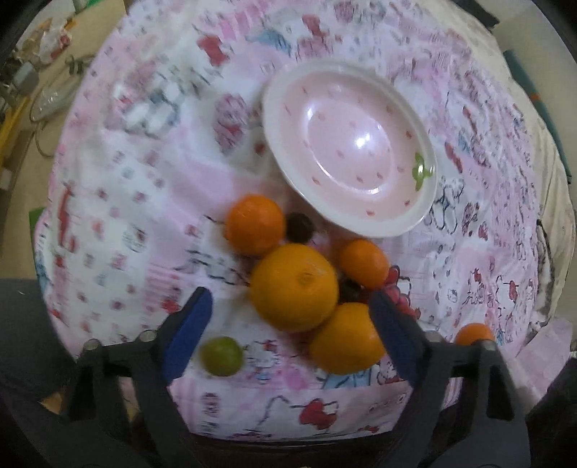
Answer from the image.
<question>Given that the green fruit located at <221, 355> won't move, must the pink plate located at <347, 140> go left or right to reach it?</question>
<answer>Left.</answer>
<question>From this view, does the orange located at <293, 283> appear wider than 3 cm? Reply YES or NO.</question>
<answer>YES.</answer>
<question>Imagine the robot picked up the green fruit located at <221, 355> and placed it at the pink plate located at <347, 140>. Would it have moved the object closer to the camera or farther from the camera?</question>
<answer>Farther.</answer>
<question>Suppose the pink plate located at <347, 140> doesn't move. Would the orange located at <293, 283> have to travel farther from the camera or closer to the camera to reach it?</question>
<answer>Farther.</answer>
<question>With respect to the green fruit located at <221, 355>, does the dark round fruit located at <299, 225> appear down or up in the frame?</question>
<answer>Up.</answer>
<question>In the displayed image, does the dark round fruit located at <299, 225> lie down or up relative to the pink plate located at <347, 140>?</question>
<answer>Down.</answer>
